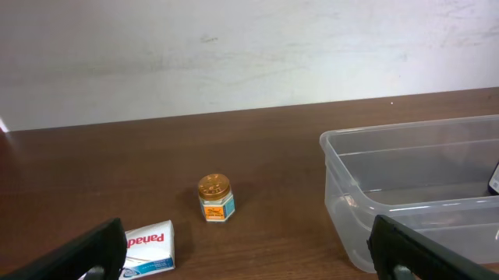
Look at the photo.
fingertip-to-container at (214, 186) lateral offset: left by 4 centimeters
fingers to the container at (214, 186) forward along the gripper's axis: 18 centimeters
